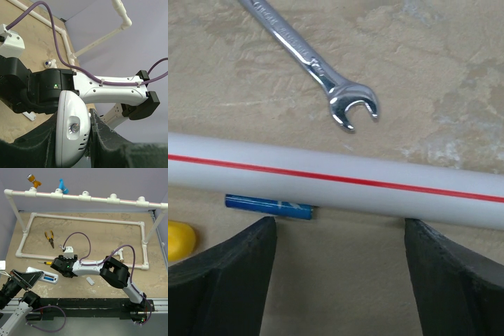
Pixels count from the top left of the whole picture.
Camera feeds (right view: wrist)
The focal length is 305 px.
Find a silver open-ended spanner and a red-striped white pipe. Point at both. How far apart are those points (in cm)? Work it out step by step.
Silver open-ended spanner: at (321, 70), depth ≈ 15.8 cm
Red-striped white pipe: at (461, 187), depth ≈ 13.1 cm
Gap across the image ≈ 8.6 cm
Depth gap = 15.8 - 13.1 = 2.7 cm
Distance = √(gap across the image² + depth gap²) = √(8.6² + 2.7²) = 9.0 cm
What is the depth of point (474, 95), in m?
0.16
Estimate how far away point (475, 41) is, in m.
0.16
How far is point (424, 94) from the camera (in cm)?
15.9
